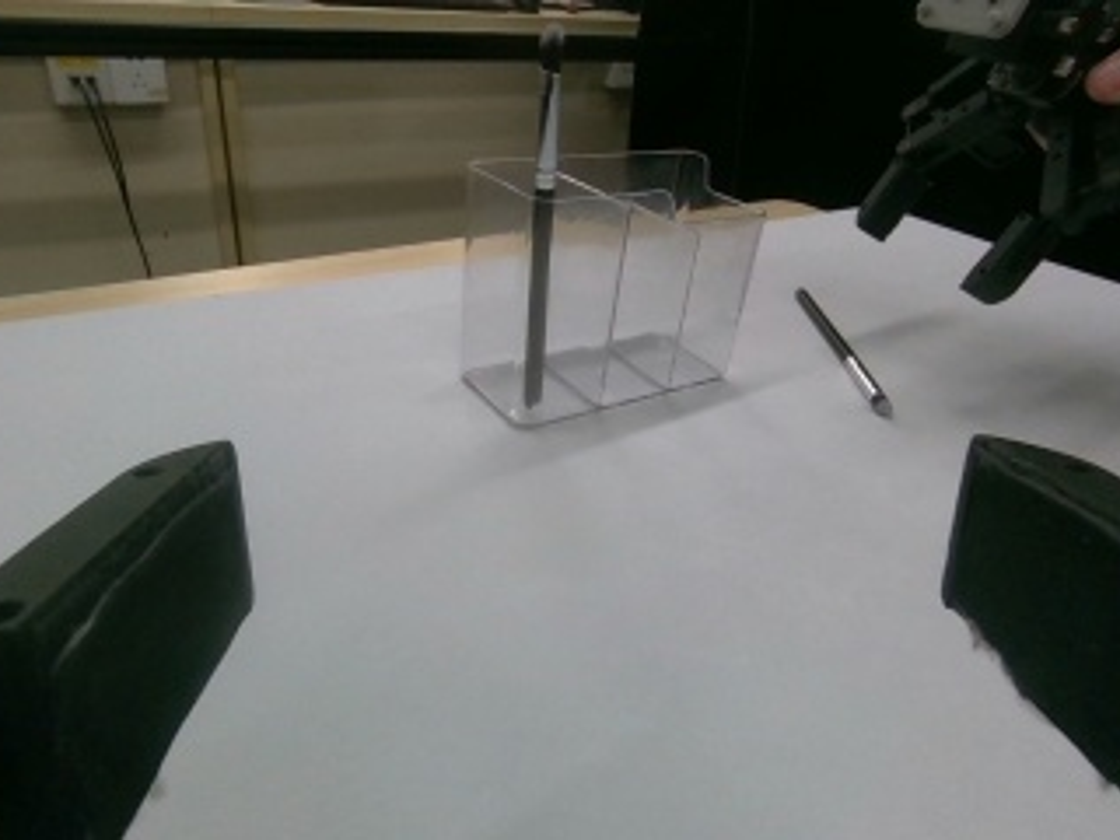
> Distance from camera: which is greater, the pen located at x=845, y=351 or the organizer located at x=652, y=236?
The pen
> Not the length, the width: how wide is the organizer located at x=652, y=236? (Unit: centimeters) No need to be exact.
13 centimeters
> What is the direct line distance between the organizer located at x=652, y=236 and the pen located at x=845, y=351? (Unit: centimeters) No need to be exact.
17 centimeters
